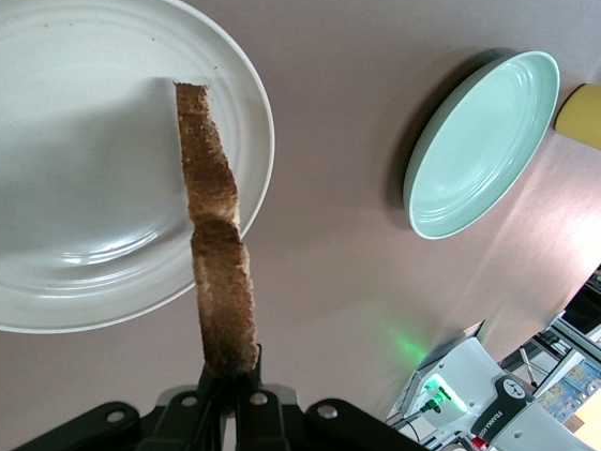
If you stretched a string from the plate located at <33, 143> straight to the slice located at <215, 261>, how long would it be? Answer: 125mm.
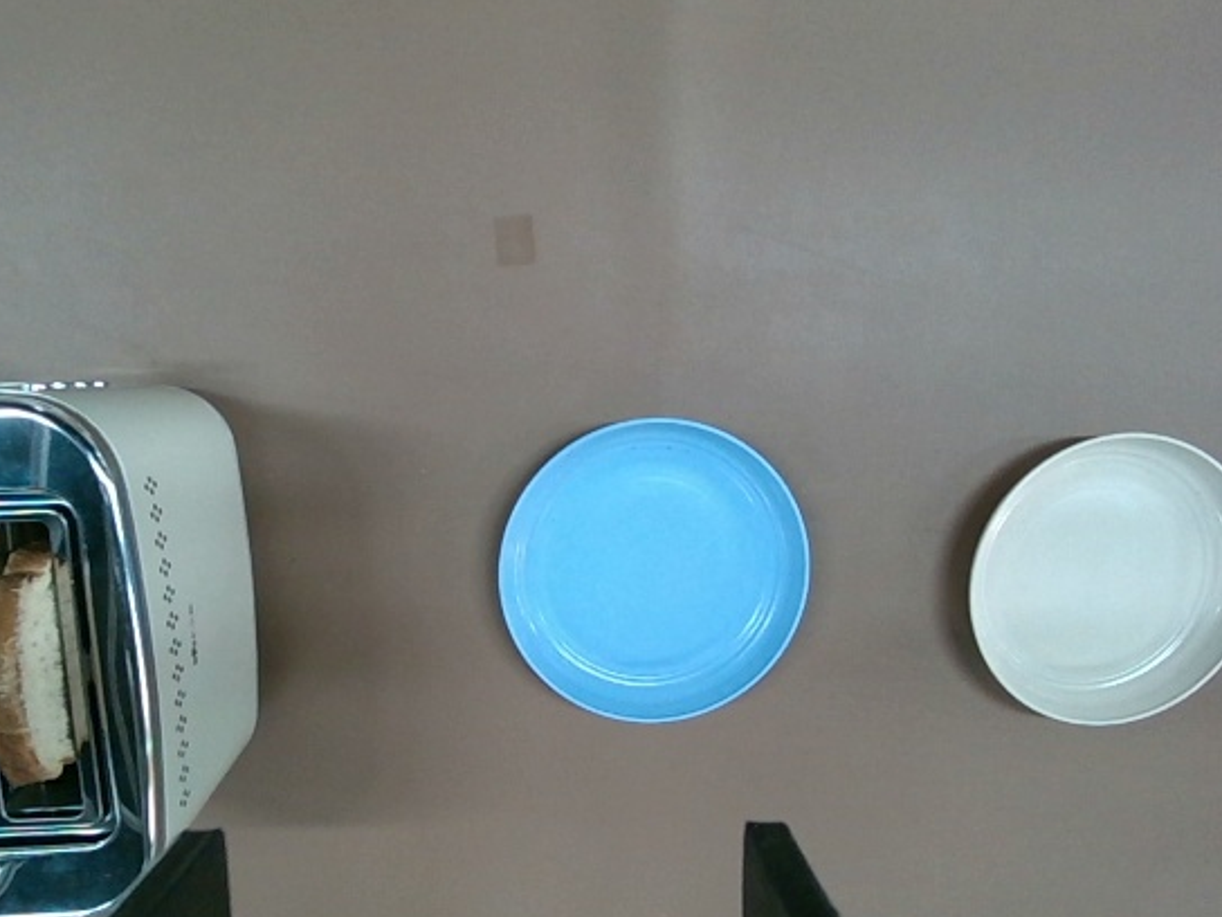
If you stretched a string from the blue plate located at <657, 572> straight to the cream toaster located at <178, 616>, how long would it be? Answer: 290mm.
